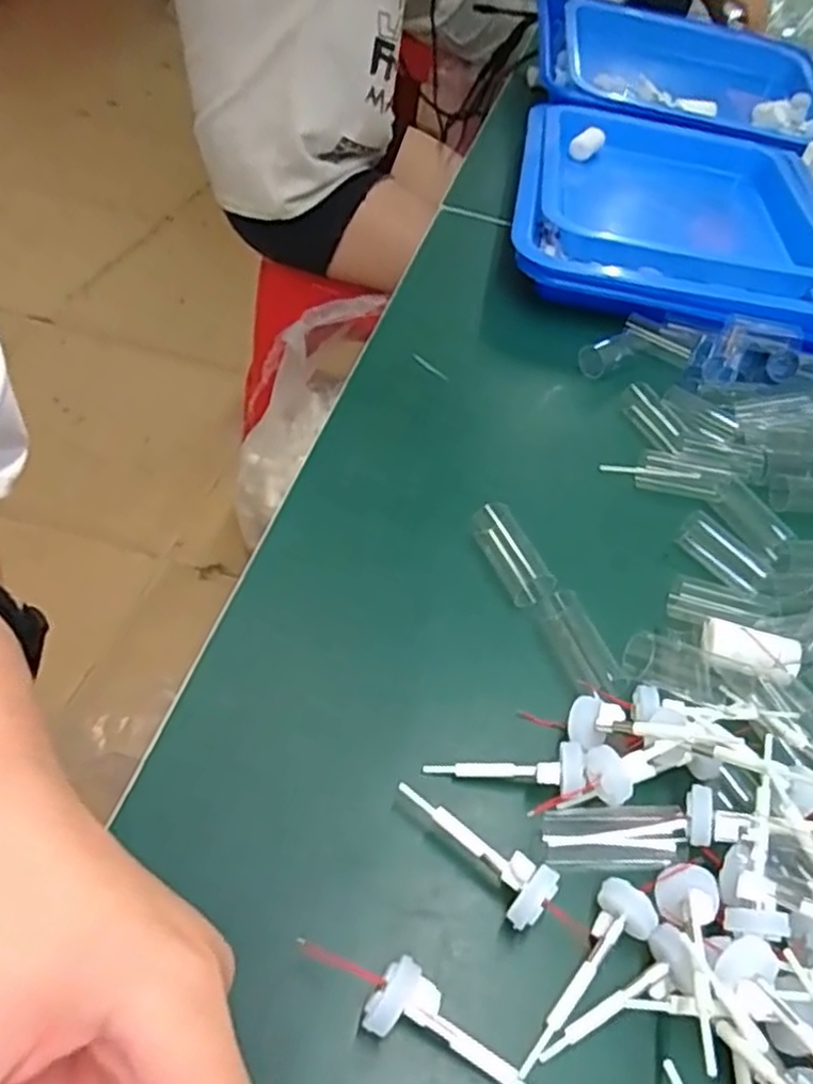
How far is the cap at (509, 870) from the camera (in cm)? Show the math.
Opposite edges: (402, 782), (526, 929)
Real span ~ 6.6 cm
Span in the image = sqrt((526 - 402)**2 + (929 - 782)**2) = 192 px
Focal length ~ 740 px
Distance = focal length * real span / span in the image = 740 * 6.6 / 192 = 25.4 cm
